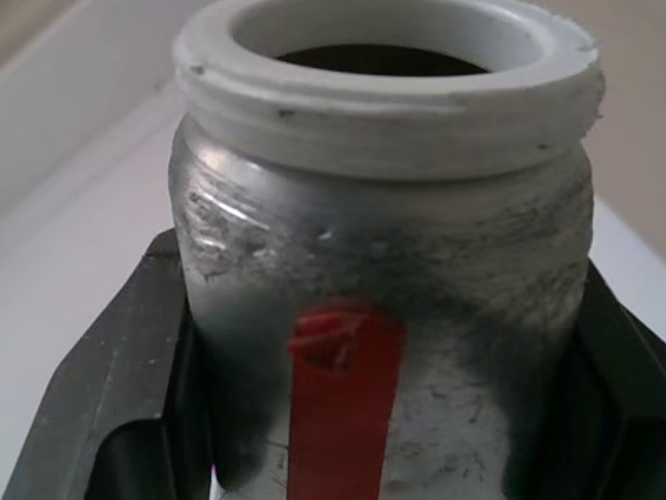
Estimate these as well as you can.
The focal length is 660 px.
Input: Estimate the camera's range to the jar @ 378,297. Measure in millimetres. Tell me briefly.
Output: In this image, the depth of the jar @ 378,297 is roughly 58 mm.
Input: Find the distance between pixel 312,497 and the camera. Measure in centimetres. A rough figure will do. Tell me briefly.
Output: The camera is separated from pixel 312,497 by 7 cm.
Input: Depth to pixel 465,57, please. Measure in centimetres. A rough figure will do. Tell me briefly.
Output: Seen from the camera, pixel 465,57 lies at a depth of 7 cm.
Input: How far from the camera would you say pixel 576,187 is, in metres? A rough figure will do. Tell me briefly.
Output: Pixel 576,187 lies at roughly 0.06 m from the camera.
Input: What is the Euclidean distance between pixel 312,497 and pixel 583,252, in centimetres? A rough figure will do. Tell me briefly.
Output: The distance separating pixel 312,497 and pixel 583,252 is roughly 4 cm.
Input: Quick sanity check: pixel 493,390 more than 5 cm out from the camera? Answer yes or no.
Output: yes
